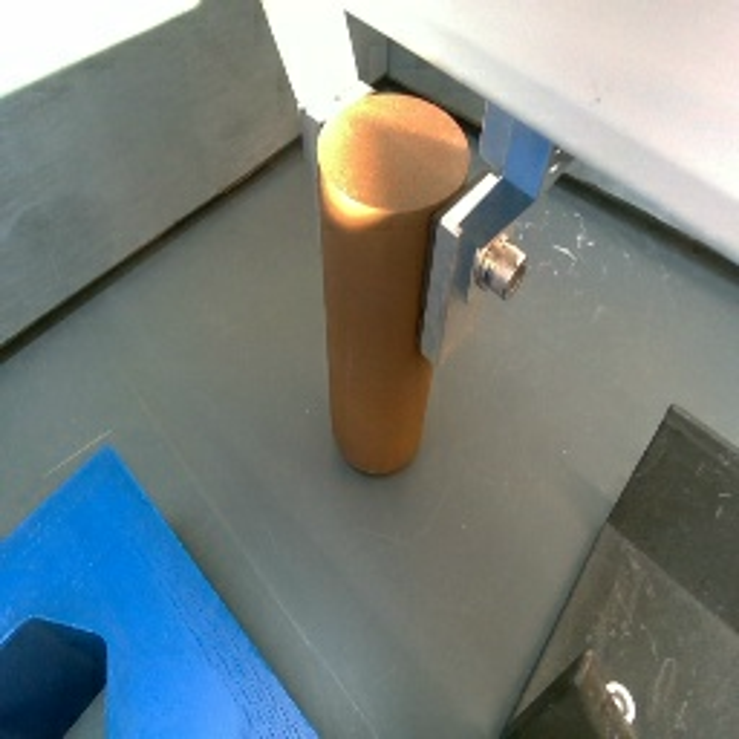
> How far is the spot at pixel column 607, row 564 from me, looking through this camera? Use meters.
0.165 meters, roughly.
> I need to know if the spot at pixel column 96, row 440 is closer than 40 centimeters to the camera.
yes
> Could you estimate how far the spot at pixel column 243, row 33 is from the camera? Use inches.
The camera is 11.1 inches from the spot at pixel column 243, row 33.
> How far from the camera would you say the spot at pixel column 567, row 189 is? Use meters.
Somewhere near 0.287 meters.
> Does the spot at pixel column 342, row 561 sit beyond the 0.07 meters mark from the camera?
yes
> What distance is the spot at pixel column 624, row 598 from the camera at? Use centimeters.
Around 15.9 centimeters.
